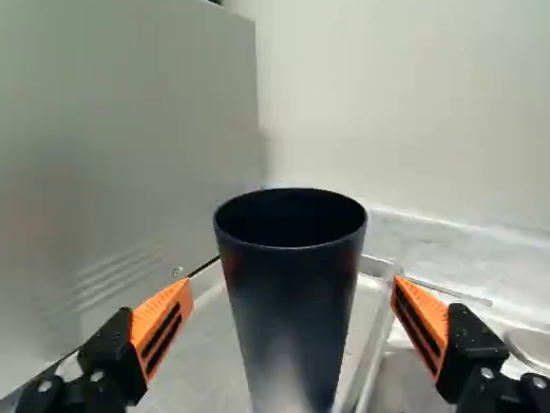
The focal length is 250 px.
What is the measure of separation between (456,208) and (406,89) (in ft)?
0.564

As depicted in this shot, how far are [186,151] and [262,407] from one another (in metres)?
0.250

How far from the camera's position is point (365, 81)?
0.350 metres

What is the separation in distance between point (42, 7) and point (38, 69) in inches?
1.49

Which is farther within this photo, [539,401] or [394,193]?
[394,193]

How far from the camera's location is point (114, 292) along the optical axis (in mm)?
247

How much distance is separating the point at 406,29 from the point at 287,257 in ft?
1.133

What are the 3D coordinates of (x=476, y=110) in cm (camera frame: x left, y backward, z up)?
(-23.9, -29.3, 11.3)

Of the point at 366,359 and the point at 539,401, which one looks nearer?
the point at 539,401

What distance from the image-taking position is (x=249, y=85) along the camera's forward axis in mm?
348

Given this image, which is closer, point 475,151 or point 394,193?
point 475,151

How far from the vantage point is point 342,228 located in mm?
165

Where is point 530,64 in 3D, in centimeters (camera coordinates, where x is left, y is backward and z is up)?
(-27.1, -25.7, 15.0)

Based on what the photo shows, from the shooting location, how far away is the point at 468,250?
31.3 centimetres

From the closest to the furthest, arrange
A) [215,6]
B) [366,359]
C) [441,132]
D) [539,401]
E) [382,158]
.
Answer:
[539,401] → [366,359] → [215,6] → [441,132] → [382,158]

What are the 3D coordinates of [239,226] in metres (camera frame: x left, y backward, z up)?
(0.024, -0.172, -0.014)

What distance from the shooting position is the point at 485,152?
0.299 meters

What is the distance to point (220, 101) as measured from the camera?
0.313 metres

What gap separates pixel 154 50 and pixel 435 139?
0.329 metres

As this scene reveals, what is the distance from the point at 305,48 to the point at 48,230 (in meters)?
0.375

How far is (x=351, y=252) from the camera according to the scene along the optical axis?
4.71 inches

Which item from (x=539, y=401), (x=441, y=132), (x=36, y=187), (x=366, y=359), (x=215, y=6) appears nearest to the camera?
(x=539, y=401)

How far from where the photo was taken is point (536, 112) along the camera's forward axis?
0.864 ft
